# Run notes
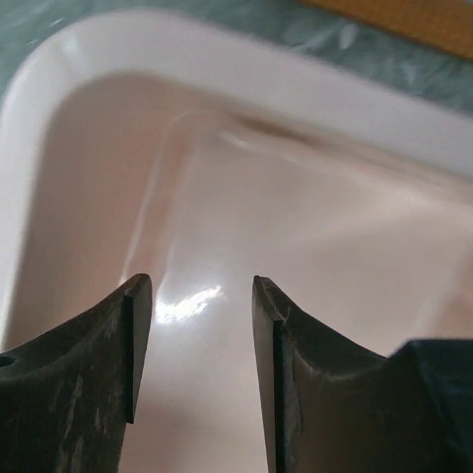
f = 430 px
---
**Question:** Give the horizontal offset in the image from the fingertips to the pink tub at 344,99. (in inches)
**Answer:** 1.2 to the right

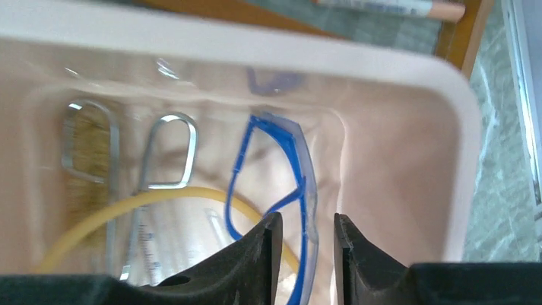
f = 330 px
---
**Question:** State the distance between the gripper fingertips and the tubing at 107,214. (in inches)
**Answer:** 4.9

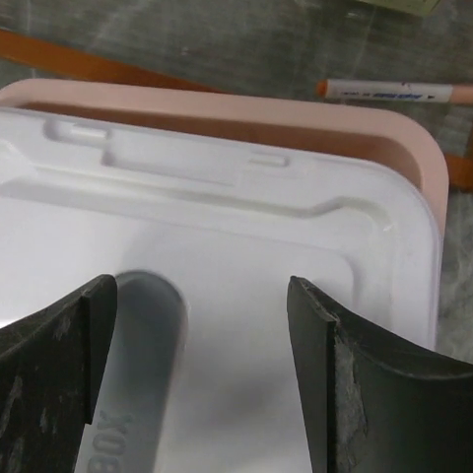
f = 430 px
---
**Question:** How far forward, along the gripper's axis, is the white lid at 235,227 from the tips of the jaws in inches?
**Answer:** 1.0

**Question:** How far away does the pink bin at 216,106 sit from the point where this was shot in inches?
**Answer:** 7.4

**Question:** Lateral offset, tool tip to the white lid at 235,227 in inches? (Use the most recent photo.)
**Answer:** 0.5 to the right

